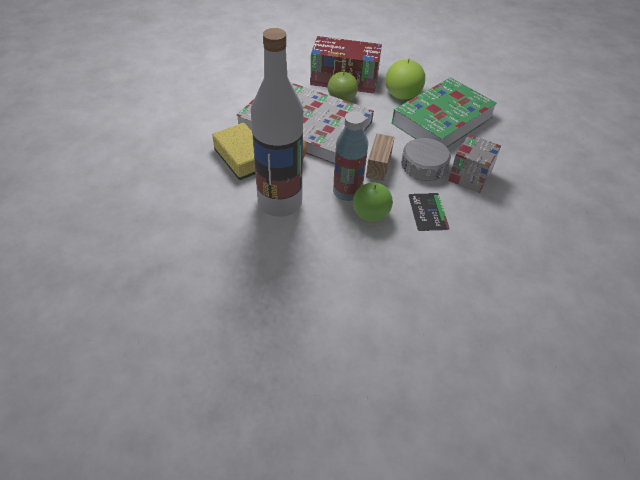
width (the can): 8.2cm
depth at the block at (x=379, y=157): 93.1cm
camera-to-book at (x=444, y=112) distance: 103.5cm
